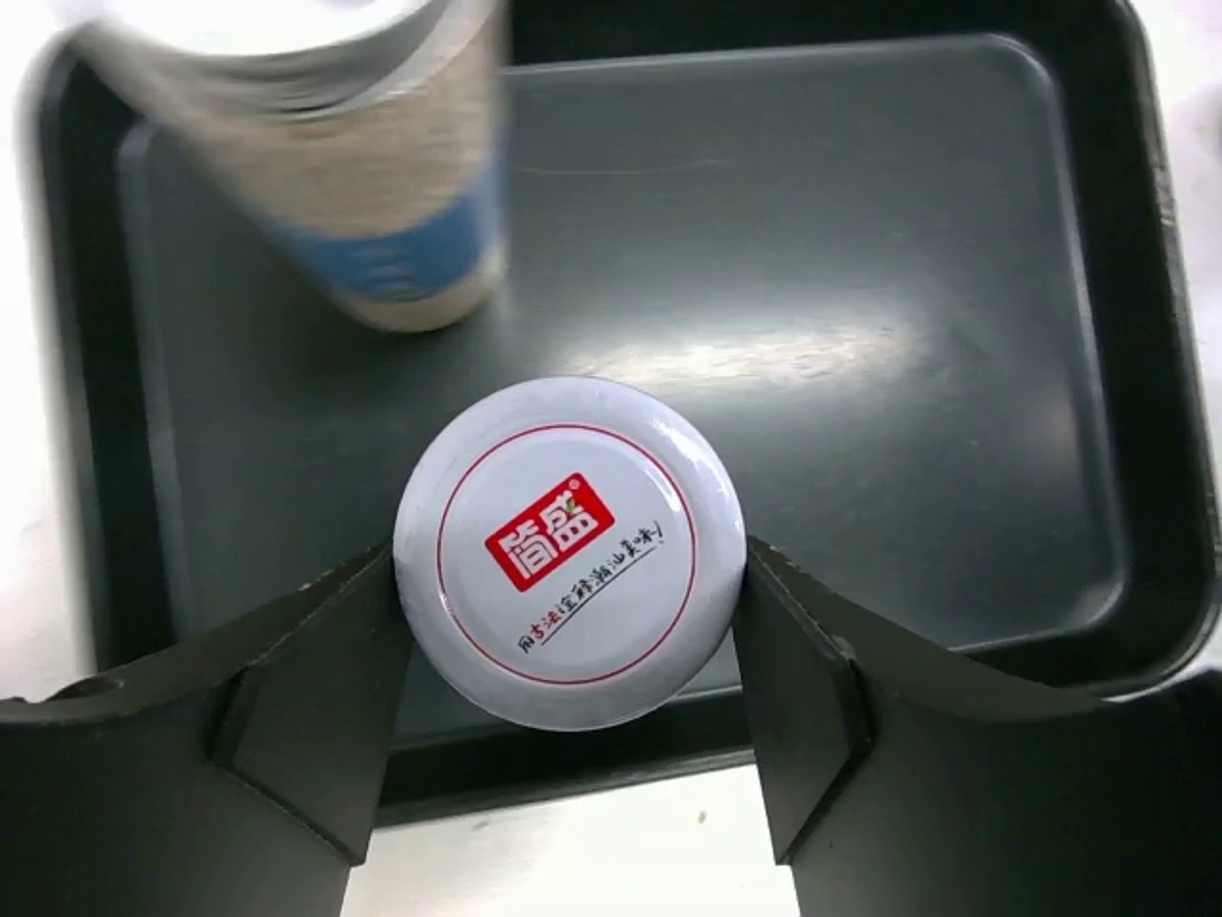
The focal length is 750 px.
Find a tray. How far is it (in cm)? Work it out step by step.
Location: (860, 230)
Opposite edges: (63, 345), (1190, 345)
Size in pixels = 1190 - 63 = 1127 px
Real size ≈ 34.0 cm
Distance = focal length · real size / size in pixels = 750 · 34.0 / 1127 = 22.6 cm
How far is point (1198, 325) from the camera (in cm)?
26.4
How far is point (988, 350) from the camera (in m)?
0.255
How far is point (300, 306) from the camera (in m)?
0.231
